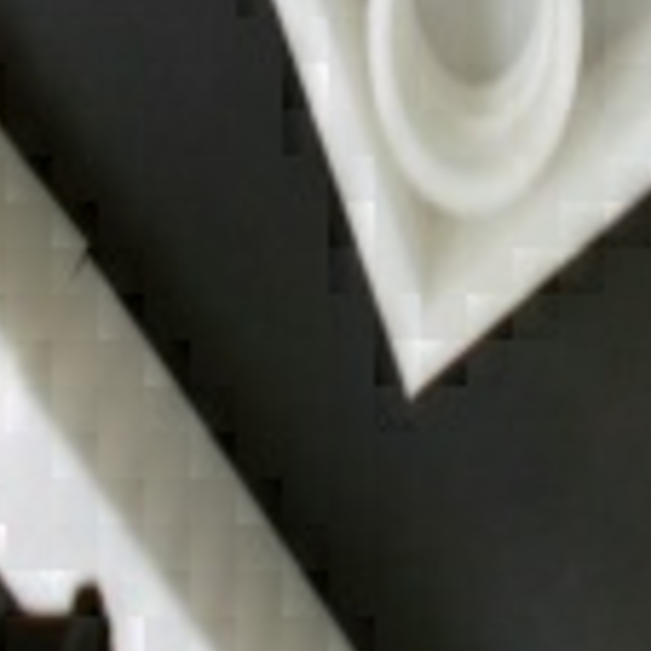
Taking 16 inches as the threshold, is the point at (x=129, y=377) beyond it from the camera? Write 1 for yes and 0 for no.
0
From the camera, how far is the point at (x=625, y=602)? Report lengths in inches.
7.4 inches
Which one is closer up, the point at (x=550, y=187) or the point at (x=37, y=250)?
The point at (x=550, y=187)
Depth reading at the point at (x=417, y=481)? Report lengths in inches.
7.5 inches
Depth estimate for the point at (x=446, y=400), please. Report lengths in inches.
7.3 inches
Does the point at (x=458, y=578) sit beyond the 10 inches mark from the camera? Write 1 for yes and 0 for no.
0
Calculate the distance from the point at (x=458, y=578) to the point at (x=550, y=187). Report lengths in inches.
2.5 inches
